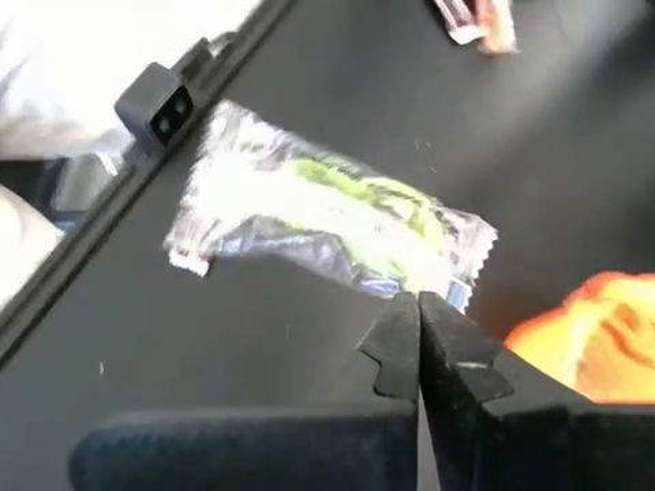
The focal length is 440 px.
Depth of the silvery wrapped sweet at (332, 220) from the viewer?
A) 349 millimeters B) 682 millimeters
A

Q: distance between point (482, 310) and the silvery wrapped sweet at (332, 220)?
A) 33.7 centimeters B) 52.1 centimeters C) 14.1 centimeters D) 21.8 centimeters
C

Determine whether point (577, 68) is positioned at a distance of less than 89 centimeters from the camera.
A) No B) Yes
B

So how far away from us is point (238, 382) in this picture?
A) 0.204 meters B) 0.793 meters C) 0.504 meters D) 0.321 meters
D

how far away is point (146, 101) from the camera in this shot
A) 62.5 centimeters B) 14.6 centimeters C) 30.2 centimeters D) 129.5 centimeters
C

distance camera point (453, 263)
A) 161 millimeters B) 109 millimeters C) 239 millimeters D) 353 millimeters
D

